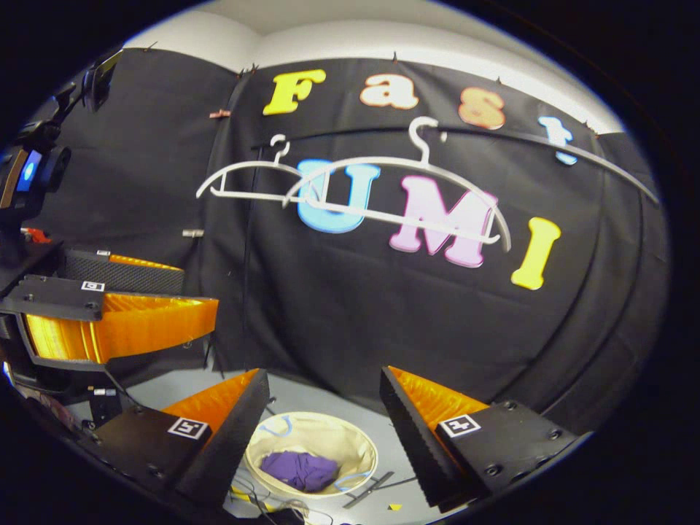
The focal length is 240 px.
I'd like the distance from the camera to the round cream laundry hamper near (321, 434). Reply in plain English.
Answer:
It's 50.8 centimetres away.
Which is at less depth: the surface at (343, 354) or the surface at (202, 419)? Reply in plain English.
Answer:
Going with the surface at (202, 419).
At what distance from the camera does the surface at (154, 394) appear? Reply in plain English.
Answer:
72.7 centimetres or so.
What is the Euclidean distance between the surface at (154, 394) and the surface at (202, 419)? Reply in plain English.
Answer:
About 139.9 centimetres, straight-line.
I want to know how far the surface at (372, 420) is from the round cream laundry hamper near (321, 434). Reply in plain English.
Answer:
roughly 39.9 centimetres
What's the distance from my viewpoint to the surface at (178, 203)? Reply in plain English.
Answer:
About 79.4 centimetres.
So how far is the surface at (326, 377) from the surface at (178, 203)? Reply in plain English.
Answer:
That's roughly 111.0 centimetres.
